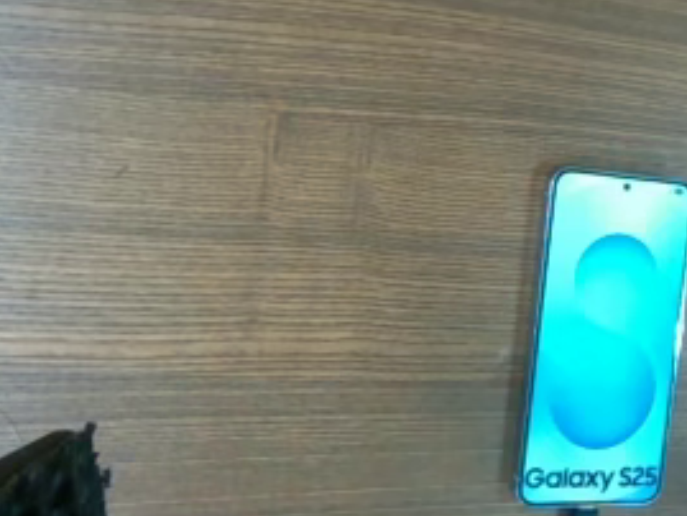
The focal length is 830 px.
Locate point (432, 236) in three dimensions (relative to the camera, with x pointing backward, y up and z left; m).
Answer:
(-0.342, 0.009, -0.037)

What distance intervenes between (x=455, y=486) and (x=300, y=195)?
0.140 meters

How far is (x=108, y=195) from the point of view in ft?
1.054

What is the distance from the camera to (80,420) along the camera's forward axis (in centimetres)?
32.9

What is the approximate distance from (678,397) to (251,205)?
212mm

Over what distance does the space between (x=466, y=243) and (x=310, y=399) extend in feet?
0.289

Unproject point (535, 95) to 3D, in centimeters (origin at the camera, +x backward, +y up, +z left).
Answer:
(-34.2, 6.9, -8.1)

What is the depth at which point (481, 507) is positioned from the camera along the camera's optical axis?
360 millimetres

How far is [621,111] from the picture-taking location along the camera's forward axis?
0.349 metres

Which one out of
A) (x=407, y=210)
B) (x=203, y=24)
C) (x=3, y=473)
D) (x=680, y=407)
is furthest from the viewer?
(x=680, y=407)

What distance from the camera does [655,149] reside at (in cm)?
35.4

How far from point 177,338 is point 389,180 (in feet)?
0.329

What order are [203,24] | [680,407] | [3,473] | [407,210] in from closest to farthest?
[3,473] < [203,24] < [407,210] < [680,407]

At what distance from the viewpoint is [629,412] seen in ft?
1.174

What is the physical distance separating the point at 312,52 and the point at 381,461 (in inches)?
6.59

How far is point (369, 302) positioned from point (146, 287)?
0.274 feet

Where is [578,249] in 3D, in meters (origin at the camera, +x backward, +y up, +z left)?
(-0.346, 0.003, -0.101)

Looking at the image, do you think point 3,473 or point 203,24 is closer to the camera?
point 3,473

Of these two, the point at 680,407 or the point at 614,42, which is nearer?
the point at 614,42

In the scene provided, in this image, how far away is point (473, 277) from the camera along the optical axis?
0.347 metres

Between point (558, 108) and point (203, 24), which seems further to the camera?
point (558, 108)

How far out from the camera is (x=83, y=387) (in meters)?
0.328

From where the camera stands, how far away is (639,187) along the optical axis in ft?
1.137
